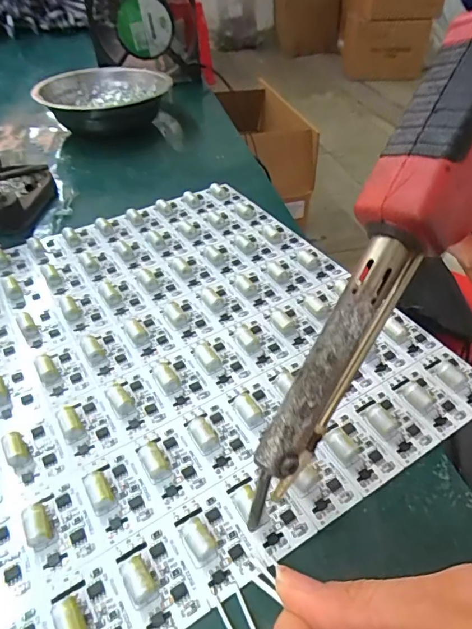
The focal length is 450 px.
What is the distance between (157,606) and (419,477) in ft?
0.354

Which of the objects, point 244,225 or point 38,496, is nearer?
point 38,496

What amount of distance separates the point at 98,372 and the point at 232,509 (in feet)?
0.302

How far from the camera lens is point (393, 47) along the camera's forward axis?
2094 mm

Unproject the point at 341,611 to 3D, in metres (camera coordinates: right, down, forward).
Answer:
(0.029, 0.082, 0.124)

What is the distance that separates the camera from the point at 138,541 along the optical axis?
0.525 feet

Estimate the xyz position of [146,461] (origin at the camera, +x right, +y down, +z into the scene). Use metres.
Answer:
(-0.035, 0.057, 0.174)

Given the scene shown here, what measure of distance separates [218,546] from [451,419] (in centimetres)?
11.4

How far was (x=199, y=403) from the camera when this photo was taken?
202 millimetres

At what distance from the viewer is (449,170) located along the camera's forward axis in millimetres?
134

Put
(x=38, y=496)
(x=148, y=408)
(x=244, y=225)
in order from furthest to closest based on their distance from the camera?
(x=244, y=225) > (x=148, y=408) > (x=38, y=496)

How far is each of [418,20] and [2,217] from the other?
2.364 metres

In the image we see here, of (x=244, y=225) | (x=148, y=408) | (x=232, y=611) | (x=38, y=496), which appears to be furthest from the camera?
(x=244, y=225)

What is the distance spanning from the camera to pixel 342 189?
1729mm

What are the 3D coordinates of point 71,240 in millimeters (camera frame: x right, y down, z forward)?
(-108, -49, 293)

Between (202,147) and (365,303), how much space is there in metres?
0.323

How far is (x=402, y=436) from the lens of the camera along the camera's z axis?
190mm

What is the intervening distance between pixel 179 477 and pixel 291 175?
979mm

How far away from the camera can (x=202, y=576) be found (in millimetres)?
152

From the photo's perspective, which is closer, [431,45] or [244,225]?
[244,225]

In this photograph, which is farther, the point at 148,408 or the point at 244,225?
the point at 244,225

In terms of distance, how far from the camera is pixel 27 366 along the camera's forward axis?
0.216 meters

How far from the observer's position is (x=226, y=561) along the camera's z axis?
155 mm
